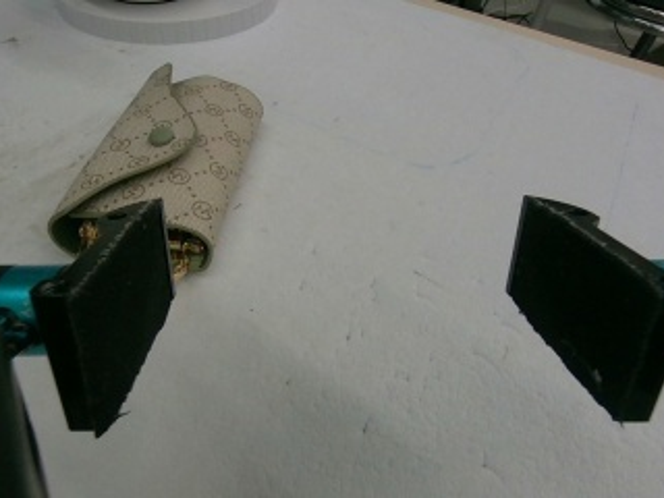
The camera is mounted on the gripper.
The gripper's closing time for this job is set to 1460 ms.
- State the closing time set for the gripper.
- 1460 ms
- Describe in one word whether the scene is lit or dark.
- Lit
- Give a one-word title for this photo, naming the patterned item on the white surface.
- Pouch
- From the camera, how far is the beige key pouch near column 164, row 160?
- 16.9 cm, roughly.
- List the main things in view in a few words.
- beige patterned pouch, black gripper jaws, white surface
